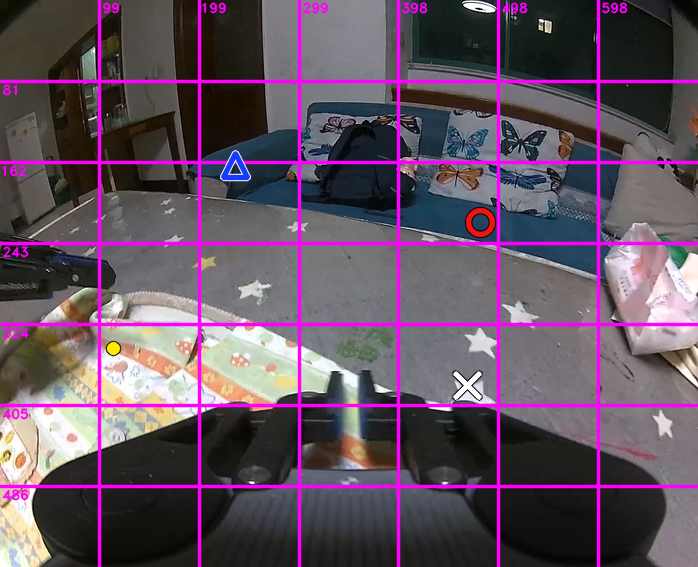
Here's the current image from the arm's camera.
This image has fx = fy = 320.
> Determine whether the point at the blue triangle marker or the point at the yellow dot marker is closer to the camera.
Closer: the point at the yellow dot marker
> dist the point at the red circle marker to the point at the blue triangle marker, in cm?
It's about 100.6 cm.
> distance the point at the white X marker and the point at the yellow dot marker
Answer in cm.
roughly 24.1 cm
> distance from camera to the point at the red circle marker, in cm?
Estimated at 112.4 cm.
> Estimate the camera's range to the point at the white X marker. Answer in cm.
The camera is 17.6 cm from the point at the white X marker.
